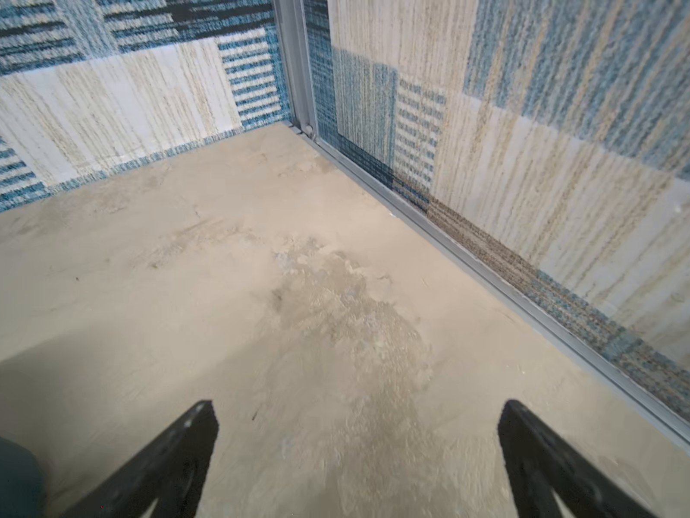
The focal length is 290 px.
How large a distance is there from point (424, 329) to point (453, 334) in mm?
21

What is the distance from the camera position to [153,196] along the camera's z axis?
0.343 meters

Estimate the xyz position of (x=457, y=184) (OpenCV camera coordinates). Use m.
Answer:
(0.117, -0.072, 0.297)

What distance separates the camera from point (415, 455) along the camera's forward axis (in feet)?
0.543

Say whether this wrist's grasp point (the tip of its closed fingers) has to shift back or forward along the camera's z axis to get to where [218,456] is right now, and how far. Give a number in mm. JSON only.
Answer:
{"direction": "forward", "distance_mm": 75}

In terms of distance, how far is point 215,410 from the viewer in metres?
0.186

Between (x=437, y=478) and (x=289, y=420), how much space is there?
3.54 inches

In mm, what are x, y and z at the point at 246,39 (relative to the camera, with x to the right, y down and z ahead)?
(-136, -286, 410)

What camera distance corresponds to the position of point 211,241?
11.41 inches

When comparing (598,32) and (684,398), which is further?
(684,398)

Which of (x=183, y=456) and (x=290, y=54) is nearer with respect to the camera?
(x=183, y=456)

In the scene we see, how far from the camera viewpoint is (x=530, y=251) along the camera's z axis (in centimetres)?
25.5

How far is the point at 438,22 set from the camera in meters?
0.240

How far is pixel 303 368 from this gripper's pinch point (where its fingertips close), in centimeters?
11.4

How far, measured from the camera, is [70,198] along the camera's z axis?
34.8 centimetres

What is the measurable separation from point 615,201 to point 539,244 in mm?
65

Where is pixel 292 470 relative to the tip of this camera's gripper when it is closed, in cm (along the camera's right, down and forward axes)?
(-3.2, 6.1, 7.0)

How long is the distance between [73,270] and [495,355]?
36.2cm

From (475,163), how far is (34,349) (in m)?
0.378

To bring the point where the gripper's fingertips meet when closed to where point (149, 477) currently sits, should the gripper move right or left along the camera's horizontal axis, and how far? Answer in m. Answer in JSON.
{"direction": "left", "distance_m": 0.048}

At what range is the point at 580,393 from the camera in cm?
18.0

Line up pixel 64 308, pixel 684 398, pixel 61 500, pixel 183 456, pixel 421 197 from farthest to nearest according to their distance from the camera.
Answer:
pixel 421 197
pixel 64 308
pixel 684 398
pixel 61 500
pixel 183 456

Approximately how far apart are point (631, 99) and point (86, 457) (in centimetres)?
36.2

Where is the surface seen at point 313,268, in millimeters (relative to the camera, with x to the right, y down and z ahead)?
(-27, 8, 259)

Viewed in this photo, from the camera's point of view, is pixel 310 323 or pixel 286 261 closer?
pixel 310 323

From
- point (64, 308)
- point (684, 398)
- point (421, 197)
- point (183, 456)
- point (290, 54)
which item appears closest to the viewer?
point (183, 456)

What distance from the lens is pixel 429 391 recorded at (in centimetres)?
18.7
